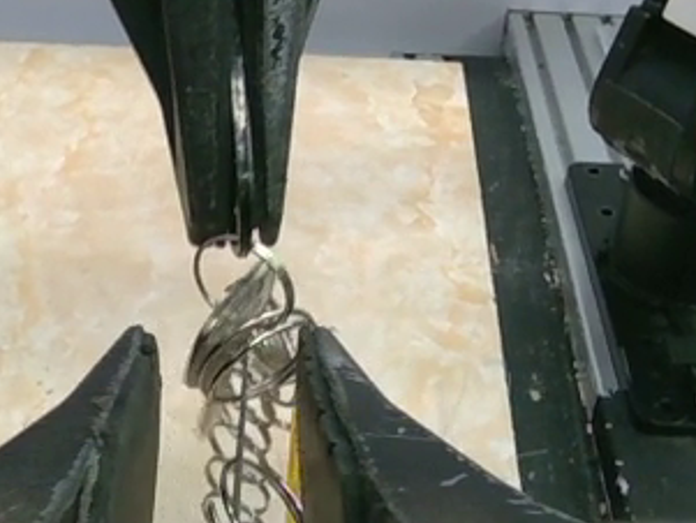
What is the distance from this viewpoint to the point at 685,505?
1.307ft

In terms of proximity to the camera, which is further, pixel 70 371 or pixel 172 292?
pixel 172 292

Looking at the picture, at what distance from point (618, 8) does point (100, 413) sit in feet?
2.327

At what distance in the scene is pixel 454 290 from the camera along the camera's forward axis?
49.2 centimetres

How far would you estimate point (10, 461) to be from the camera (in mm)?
88

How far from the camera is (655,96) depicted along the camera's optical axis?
0.407 m

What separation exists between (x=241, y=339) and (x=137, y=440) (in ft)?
0.147

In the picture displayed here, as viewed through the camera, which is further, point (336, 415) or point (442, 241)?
point (442, 241)

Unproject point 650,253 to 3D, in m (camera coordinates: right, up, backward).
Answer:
(0.145, 0.004, -0.461)

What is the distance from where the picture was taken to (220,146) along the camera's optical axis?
13.0cm

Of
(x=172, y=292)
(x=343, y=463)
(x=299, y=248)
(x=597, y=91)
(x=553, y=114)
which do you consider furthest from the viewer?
(x=553, y=114)

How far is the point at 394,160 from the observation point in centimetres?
57.9

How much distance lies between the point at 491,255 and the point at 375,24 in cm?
28.6

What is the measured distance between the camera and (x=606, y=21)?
732 mm

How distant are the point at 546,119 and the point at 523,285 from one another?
15.4cm

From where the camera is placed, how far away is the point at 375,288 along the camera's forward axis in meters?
0.489

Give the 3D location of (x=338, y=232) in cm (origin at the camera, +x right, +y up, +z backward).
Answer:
(-0.6, 1.7, -52.3)

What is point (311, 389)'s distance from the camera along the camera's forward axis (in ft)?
0.386

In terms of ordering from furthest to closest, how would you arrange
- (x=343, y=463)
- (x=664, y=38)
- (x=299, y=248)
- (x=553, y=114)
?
(x=553, y=114) > (x=299, y=248) > (x=664, y=38) > (x=343, y=463)

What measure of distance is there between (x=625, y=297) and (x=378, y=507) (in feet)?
1.383

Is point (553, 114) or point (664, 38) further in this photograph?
point (553, 114)

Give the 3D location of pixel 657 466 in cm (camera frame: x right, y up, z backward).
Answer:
(13.2, -8.8, -41.2)

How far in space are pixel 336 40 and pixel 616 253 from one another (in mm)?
353
